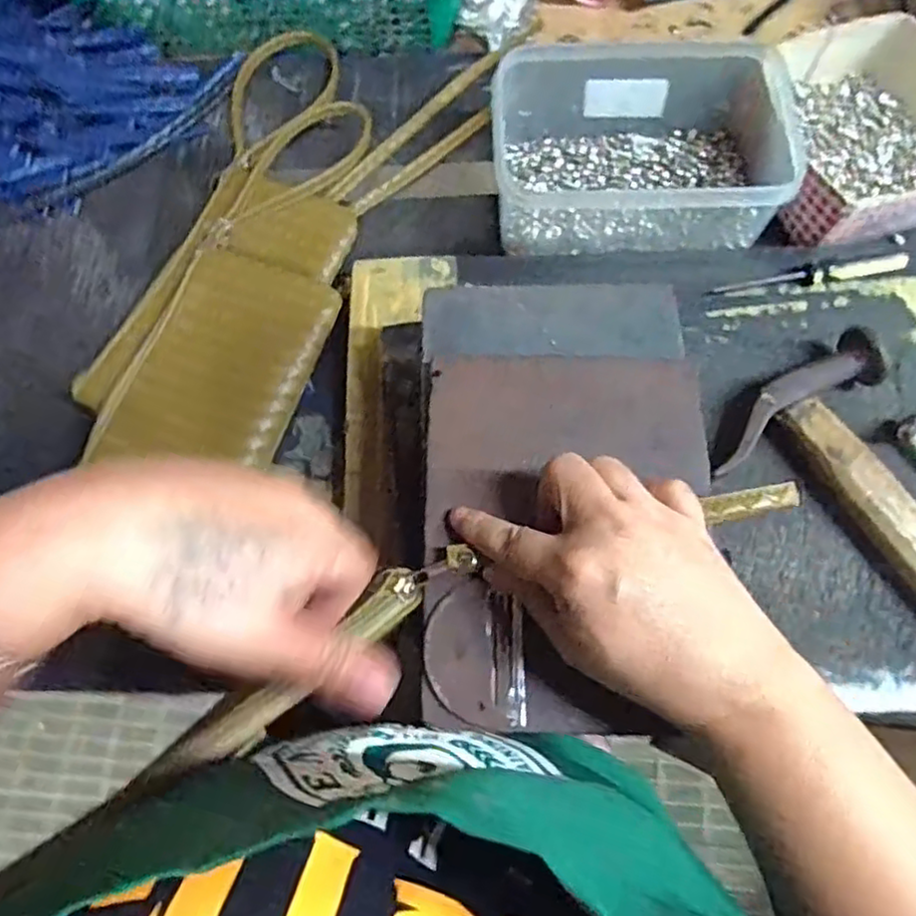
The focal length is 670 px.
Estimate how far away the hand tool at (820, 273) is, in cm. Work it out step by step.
Edge pixels: (707, 291), (908, 265)
True size across the view: about 13.5 cm
Apparent size = sqrt((908 - 707)^2 + (291 - 265)^2) = 203 px
Depth = focal length * true size / apparent size = 670 * 13.5 / 203 = 44.6 cm
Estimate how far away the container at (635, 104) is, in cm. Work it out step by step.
Edge pixels: (492, 147), (806, 149)
True size across the view: about 22.2 cm
Apparent size = sqrt((806 - 492)^2 + (149 - 147)^2) = 314 px
Depth = focal length * true size / apparent size = 670 * 22.2 / 314 = 47.4 cm
